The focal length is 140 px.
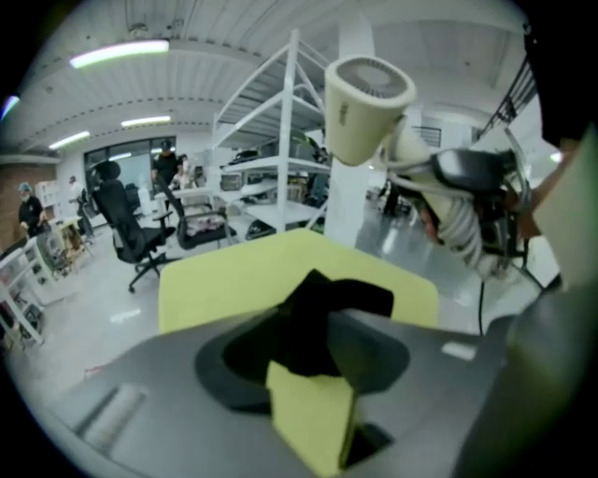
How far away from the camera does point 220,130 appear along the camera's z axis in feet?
11.471

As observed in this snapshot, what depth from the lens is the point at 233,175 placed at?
448.4 centimetres

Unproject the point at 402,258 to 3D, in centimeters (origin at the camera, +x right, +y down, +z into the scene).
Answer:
(131.9, 24.1, 157.5)

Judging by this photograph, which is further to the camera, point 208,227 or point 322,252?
point 208,227

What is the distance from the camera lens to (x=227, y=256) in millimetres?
431

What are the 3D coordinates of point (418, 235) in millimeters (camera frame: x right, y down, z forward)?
(2304, -75, 2271)

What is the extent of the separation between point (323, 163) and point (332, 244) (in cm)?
90.4

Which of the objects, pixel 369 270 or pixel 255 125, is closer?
pixel 369 270

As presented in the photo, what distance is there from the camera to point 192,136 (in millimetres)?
3294

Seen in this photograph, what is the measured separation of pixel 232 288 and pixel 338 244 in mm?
428

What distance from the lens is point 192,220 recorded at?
101.6 cm

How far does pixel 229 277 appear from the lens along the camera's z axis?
1.140 feet

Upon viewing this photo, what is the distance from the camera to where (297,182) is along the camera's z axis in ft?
15.175

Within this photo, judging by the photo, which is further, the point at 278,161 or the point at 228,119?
the point at 228,119

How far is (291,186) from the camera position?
161.47 inches

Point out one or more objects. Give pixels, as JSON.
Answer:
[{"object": "black fabric", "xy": [328, 312]}, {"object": "dryer", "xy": [370, 107]}]

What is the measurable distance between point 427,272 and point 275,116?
225.5cm

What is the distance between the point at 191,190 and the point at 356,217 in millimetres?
2276
